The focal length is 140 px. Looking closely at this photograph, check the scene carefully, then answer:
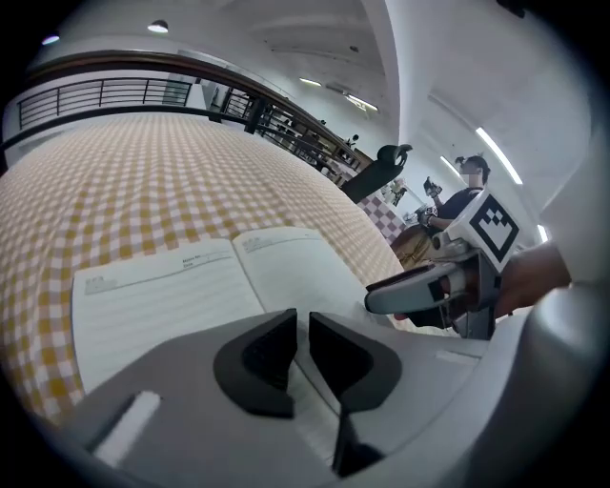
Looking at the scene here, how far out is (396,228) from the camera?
4.007 feet

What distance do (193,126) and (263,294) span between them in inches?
20.50

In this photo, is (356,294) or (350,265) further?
(350,265)

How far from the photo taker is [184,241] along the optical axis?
11.2 centimetres

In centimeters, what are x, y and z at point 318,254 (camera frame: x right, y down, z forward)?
(2.1, 1.7, 20.2)

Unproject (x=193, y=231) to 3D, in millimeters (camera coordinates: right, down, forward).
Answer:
(-110, -11, 124)

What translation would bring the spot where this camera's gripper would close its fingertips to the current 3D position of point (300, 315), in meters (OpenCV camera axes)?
(-0.011, 0.017, 0.019)

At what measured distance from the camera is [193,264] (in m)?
0.105

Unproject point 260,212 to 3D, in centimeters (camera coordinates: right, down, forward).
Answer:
(-6.1, -4.2, 19.7)

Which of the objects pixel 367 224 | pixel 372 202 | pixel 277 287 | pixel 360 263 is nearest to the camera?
pixel 277 287

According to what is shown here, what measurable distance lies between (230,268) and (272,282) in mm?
42

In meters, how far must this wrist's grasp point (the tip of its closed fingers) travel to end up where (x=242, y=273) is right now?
0.071

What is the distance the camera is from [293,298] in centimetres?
13.6

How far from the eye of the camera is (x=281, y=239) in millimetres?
182

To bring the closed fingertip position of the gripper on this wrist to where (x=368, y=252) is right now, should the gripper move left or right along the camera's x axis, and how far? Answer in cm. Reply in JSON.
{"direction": "right", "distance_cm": 13.6}

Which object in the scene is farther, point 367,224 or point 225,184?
point 367,224

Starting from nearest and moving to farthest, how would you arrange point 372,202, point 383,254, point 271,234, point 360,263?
point 271,234 < point 360,263 < point 383,254 < point 372,202

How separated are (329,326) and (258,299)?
0.220 ft

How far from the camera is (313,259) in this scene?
0.189 m

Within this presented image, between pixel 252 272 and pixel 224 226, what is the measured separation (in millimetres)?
63

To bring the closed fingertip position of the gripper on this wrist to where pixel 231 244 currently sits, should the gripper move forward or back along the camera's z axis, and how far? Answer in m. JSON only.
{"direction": "forward", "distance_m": 0.029}

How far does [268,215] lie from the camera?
0.201 m

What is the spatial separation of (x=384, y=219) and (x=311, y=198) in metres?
1.226

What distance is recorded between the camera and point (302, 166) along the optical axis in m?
0.494

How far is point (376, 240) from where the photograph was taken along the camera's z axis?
384mm

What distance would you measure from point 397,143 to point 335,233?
525.3cm

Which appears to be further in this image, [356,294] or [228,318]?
[356,294]
